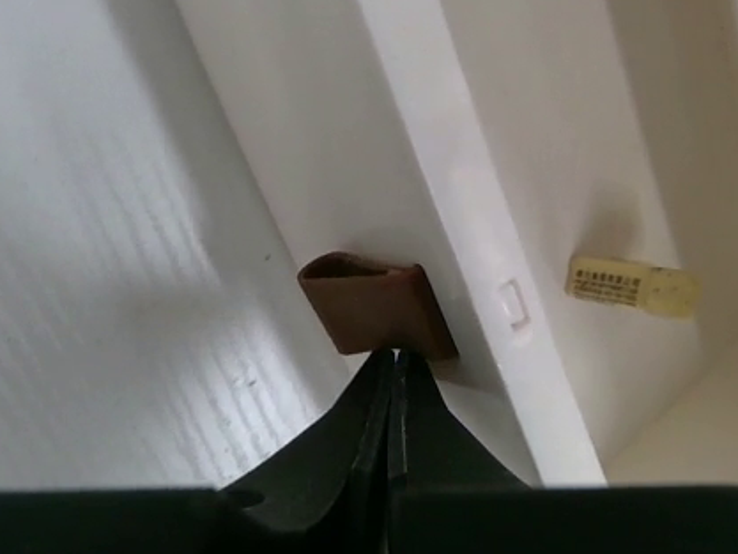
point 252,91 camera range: 14.7 cm
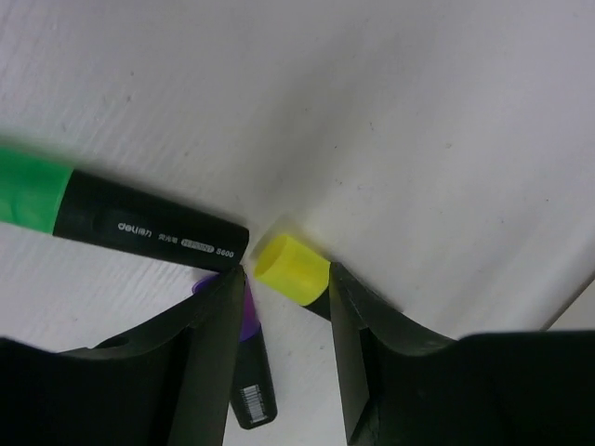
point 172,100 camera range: 14.1 cm
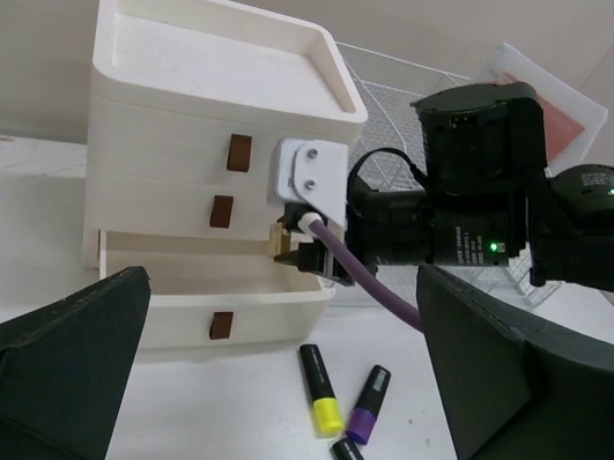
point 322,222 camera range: 27.1 cm
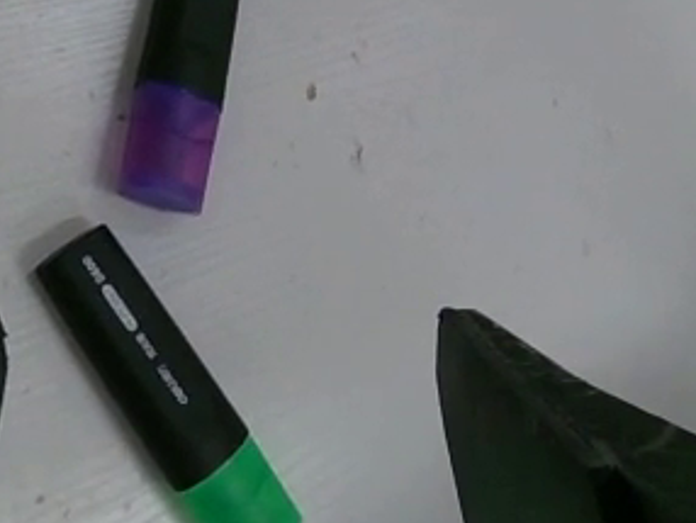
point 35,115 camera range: 25.2 cm
